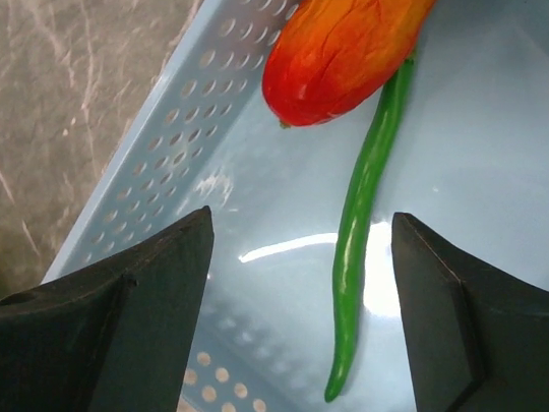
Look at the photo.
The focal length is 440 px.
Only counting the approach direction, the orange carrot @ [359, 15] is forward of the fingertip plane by 73 millimetres.
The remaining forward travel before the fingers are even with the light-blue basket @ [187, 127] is 63 millimetres.
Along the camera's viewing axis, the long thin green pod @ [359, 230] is 234 millimetres out.
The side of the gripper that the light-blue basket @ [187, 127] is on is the left.
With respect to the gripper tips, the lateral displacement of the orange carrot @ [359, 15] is 21 millimetres to the right.
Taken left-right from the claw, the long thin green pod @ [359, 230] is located 26 millimetres to the right.
